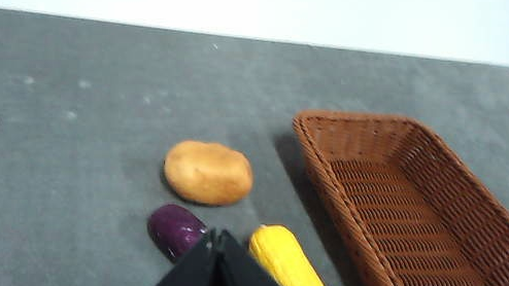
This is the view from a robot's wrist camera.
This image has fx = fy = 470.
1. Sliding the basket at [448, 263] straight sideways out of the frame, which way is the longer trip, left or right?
left
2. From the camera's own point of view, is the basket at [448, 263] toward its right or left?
right
